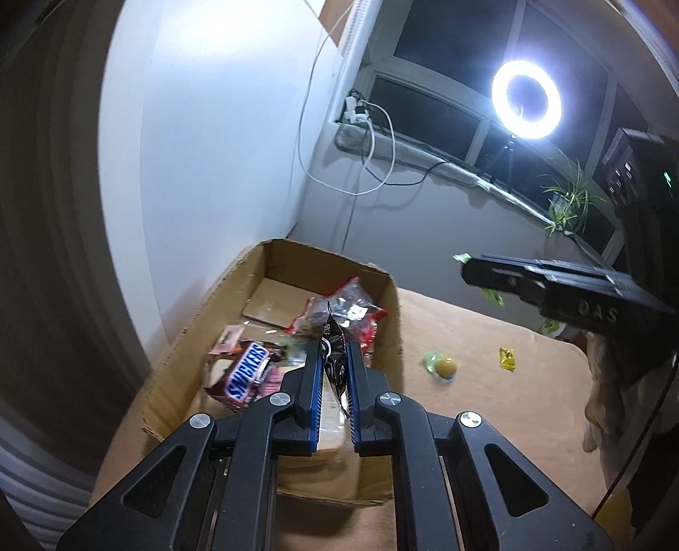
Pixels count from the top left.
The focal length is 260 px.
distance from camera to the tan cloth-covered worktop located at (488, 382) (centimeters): 29
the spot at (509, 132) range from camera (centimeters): 61
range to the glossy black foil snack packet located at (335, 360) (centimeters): 11
